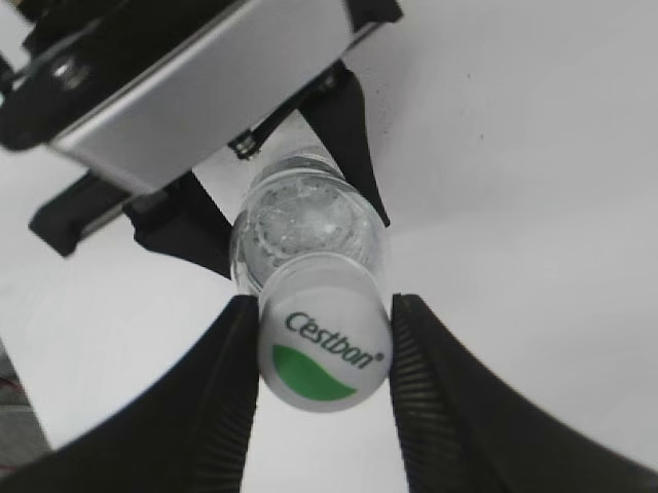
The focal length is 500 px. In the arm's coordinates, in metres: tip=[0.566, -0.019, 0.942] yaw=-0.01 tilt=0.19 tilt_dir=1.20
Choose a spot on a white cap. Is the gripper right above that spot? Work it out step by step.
White cap: at (324, 348)
Where the gripper would land: (326, 333)
Gap right in the picture ≈ -0.002 m
Gap up in the picture ≈ 0.002 m
Picture right, in the arm's axes = (cos(yaw), sin(yaw)) = (cos(-0.01), sin(-0.01)) = (1.000, -0.010)
Picture up, in the arm's axes = (-sin(yaw), cos(yaw)) = (0.010, 1.000)
Move = gap right × picture right + gap up × picture up = -0.002 × (1.000, -0.010) + 0.002 × (0.010, 1.000) = (-0.002, 0.002) m
Target = tip + move = (0.566, -0.019) + (-0.002, 0.002) = (0.564, -0.017) m
Length of the move = √((-0.002)² + 0.002²) = 0.003 m
Lined up (within 0.02 m)? 0.003 < 0.02, so yes
